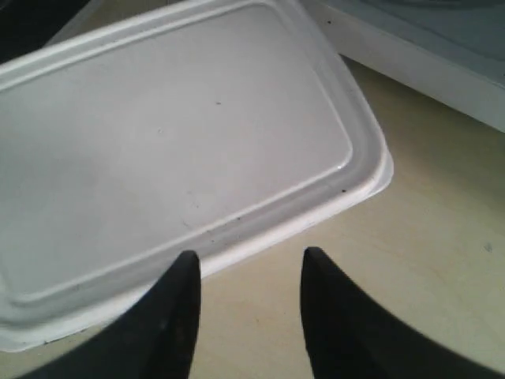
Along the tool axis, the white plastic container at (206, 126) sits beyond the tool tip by 8.4 centimetres.
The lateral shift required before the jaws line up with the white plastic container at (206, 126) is 2.0 centimetres left.
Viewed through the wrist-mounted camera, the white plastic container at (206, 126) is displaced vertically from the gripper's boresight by 2.7 centimetres up.
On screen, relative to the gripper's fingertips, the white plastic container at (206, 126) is higher.
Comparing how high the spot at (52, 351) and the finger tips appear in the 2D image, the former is lower.
